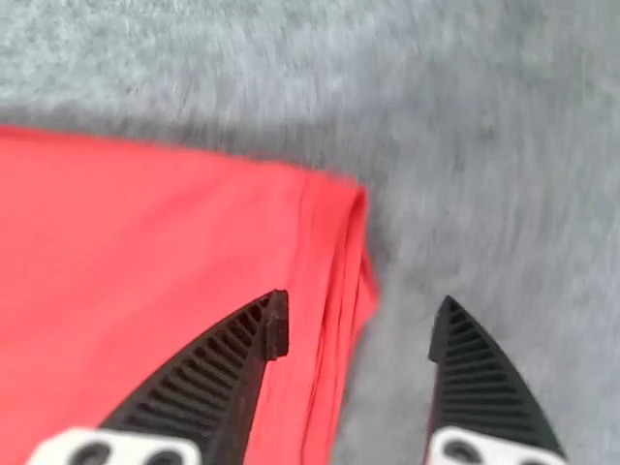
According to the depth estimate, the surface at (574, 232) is 19.0 cm from the camera.
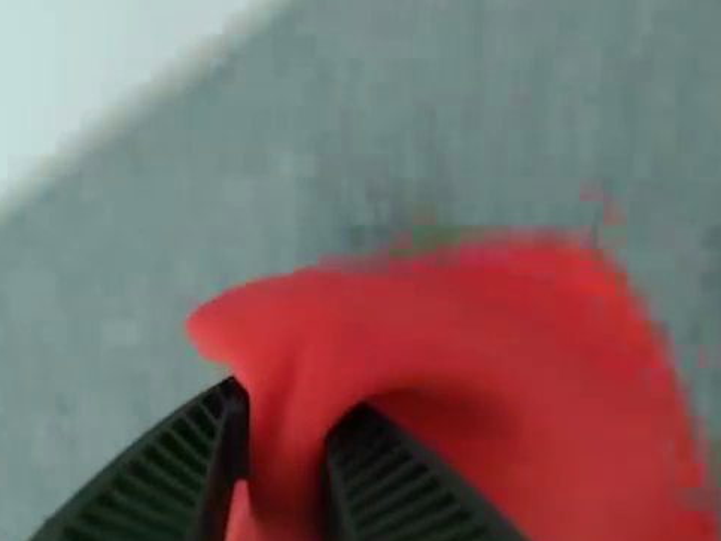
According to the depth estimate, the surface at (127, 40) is 40.2 cm from the camera.
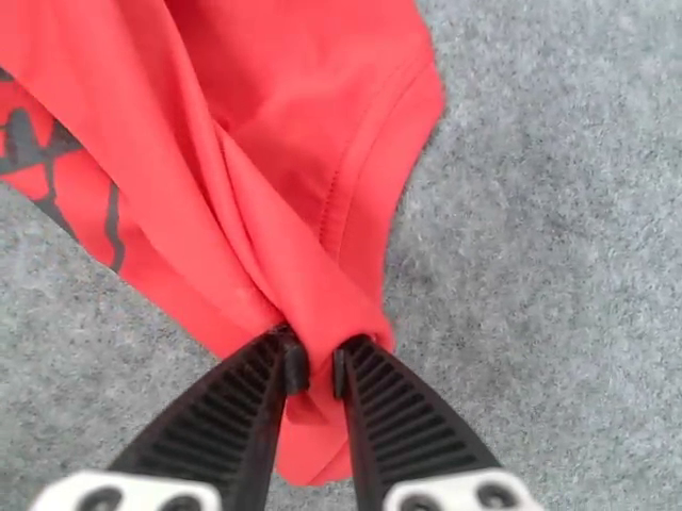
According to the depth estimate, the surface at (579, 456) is 24.3 cm from the camera.
